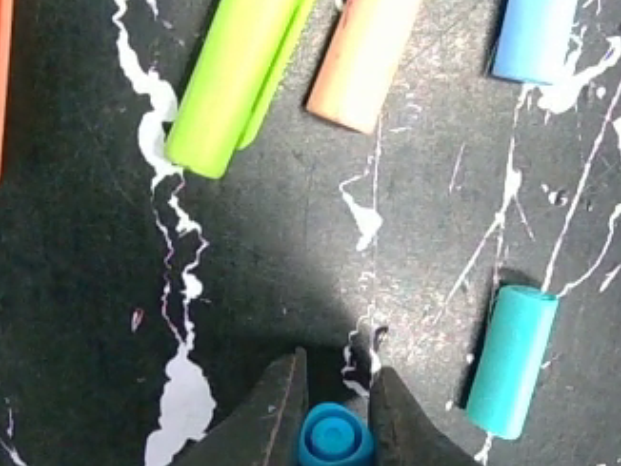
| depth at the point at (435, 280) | 150 millimetres. |
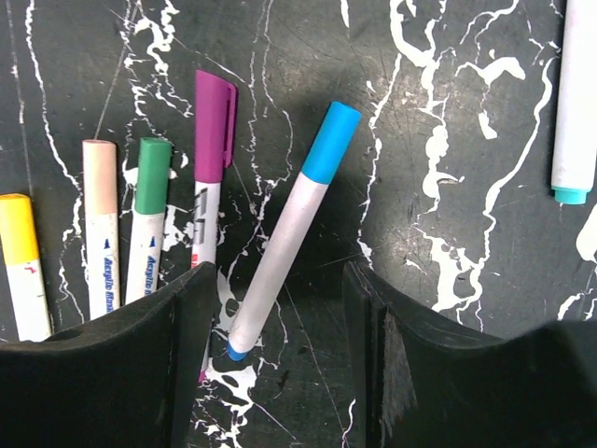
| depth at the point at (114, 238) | 163 millimetres. |
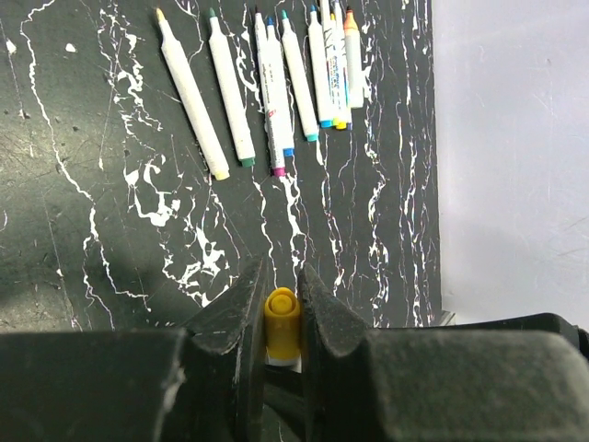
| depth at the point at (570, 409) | 30 millimetres. |
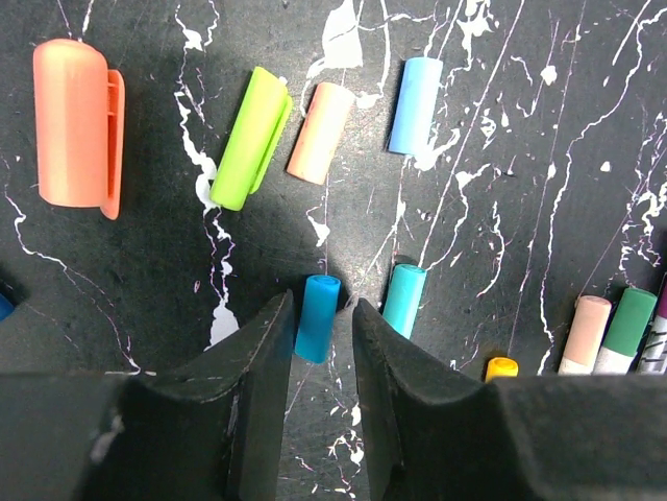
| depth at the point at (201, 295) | 142 millimetres. |
